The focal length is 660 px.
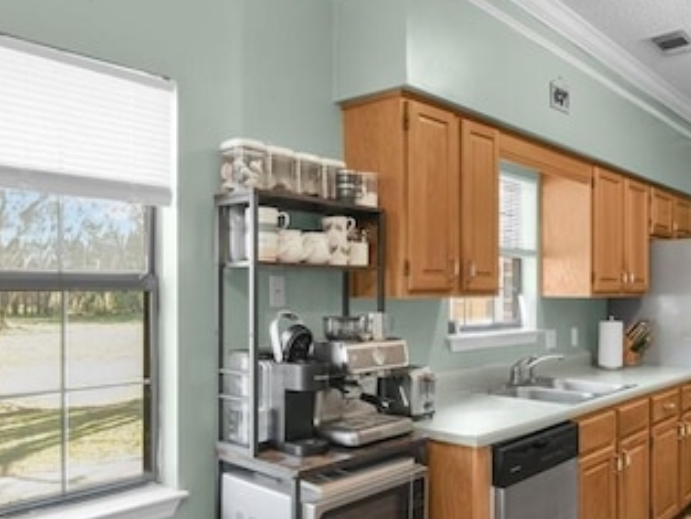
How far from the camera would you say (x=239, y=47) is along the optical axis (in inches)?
95.7

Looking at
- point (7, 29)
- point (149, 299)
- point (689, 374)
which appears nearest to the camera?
point (7, 29)

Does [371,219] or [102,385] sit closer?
[102,385]

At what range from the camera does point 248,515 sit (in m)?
2.09

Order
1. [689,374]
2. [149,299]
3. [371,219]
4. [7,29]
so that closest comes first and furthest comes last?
[7,29], [149,299], [371,219], [689,374]

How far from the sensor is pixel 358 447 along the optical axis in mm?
2141

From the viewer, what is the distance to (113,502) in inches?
79.4

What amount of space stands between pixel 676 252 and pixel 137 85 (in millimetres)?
3701

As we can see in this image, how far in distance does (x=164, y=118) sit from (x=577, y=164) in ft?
8.05

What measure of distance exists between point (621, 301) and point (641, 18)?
1.99 m

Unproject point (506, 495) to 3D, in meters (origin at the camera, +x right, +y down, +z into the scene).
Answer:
(0.58, 0.86, 2.31)

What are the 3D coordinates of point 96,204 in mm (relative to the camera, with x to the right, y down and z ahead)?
(-789, -167, 2153)

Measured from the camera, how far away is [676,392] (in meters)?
3.76

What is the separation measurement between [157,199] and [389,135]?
94cm

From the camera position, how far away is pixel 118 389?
2.15 meters

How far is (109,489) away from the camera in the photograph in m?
2.08

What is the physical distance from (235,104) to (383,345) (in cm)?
99

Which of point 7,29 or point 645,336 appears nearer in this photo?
point 7,29

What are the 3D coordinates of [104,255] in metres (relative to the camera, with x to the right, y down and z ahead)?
(-0.77, -0.01, 2.15)

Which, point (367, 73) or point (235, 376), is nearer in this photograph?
point (235, 376)

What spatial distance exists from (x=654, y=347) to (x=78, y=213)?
3.87m

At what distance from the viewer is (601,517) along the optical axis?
2937mm

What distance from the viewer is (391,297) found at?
2.62 m
